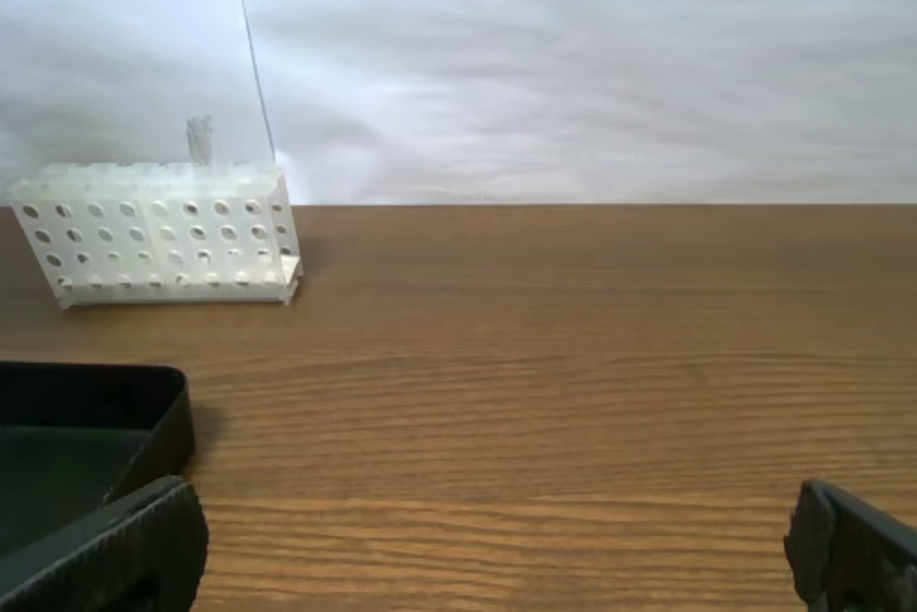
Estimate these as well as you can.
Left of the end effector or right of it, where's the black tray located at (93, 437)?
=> Hmm, left.
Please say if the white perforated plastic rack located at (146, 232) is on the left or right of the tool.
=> Left!
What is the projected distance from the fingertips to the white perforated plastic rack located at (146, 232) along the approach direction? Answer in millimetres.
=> 317 mm along the approach axis.
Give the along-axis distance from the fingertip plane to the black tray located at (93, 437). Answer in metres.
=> Something like 0.169 m.
